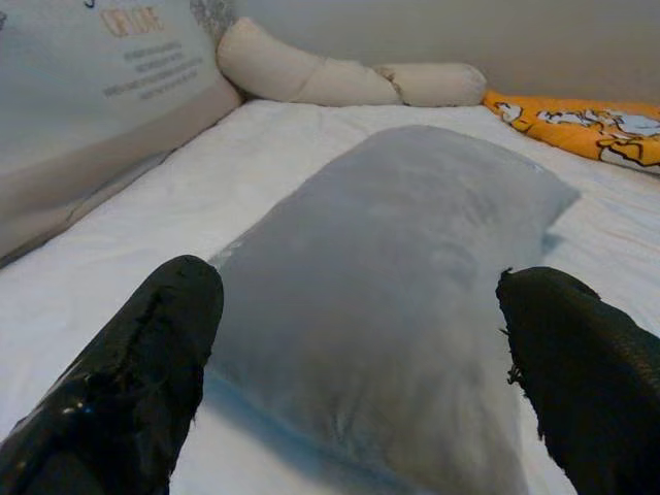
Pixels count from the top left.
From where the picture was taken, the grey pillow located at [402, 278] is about 23 cm away.
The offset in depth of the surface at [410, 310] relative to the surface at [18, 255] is -25 cm.
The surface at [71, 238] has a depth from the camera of 50 cm.
